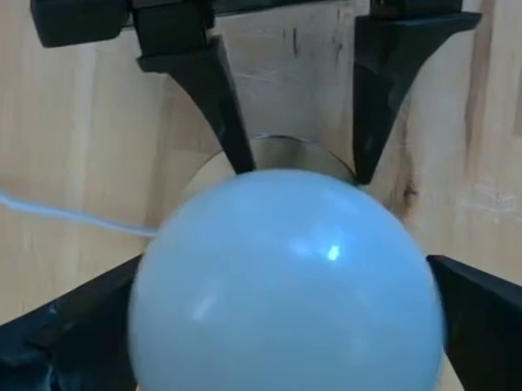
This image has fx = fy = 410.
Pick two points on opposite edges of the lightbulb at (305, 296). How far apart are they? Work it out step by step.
Actual span ≈ 6.3 cm
Opposite edges: (131, 296), (438, 296)
Apparent span = 438 − 131 = 307 px
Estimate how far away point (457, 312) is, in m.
0.088
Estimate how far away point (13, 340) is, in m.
0.061
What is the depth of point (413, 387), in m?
0.076
